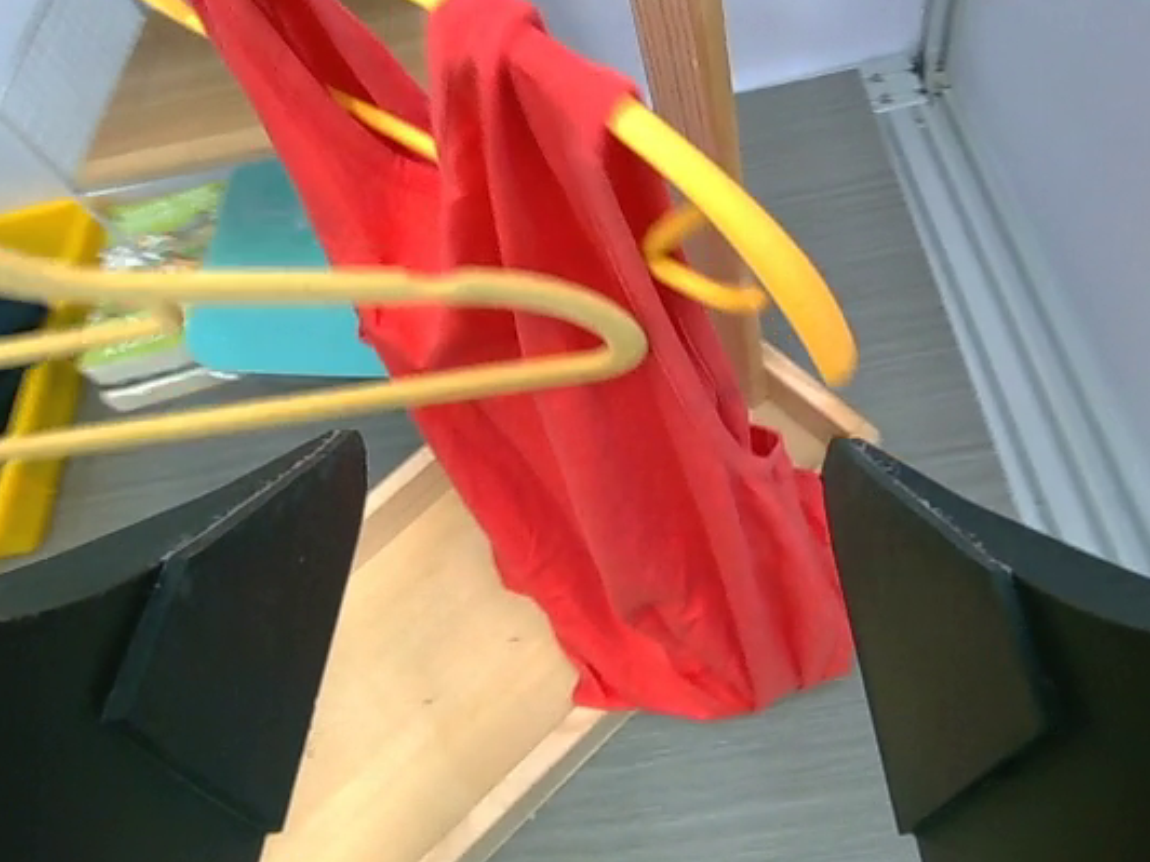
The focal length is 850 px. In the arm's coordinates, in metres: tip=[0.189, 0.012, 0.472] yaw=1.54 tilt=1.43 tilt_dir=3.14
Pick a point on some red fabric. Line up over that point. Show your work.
Red fabric: at (656, 519)
Going straight down, the gripper lands at: (747, 752)
Error right in the image: about -0.021 m
Error up in the image: about 0.072 m
Image right, in the arm's axes = (cos(yaw), sin(yaw)) = (cos(1.54), sin(1.54)) = (0.031, 1.000)
Image up, in the arm's axes = (-sin(yaw), cos(yaw)) = (-1.000, 0.031)
Move = error right * image right + error up * image up = -0.021 * (0.031, 1.000) + 0.072 * (-1.000, 0.031) = (-0.073, -0.019) m
Goal = tip + move = (0.189, 0.012) + (-0.073, -0.019) = (0.116, -0.007) m
Distance to move = sqrt((-0.073)^2 + (-0.019)^2) = 0.075 m
Lined up before the move (within 0.02 m)? 0.075 >= 0.02, so no
